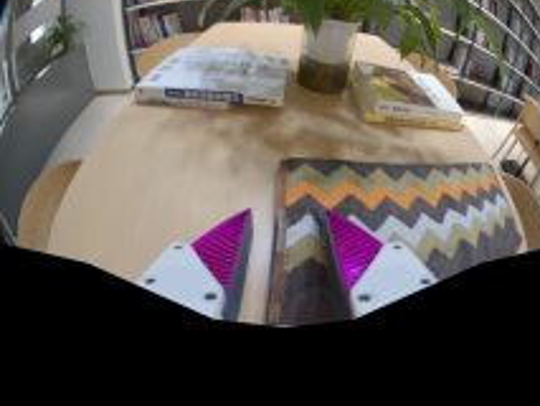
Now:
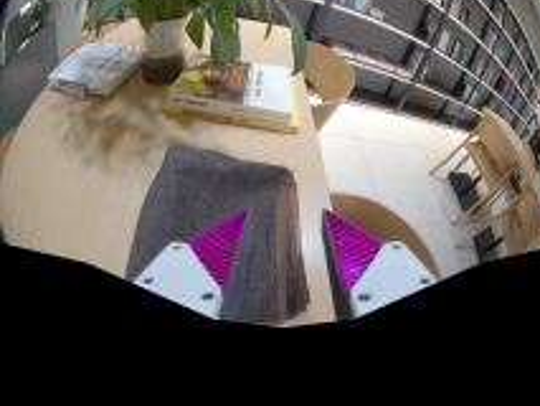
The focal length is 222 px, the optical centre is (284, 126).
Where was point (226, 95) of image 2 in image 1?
[421, 100]
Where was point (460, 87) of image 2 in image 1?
[497, 77]
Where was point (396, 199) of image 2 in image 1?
hidden
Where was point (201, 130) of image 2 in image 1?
[410, 136]
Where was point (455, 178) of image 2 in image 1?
[506, 165]
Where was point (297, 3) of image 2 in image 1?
hidden
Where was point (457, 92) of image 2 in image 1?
[496, 82]
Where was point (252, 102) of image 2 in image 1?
[440, 106]
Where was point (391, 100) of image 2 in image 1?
hidden
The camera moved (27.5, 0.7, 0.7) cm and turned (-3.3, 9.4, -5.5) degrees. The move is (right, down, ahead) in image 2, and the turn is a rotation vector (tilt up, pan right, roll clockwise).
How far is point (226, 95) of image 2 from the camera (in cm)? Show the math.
Same point in image 1: (421, 100)
Lens distortion: too large to triangulate
Depth: about 35.1 cm
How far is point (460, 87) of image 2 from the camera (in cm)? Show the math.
Same point in image 1: (497, 77)
Lens distortion: too large to triangulate
Depth: about 219.9 cm
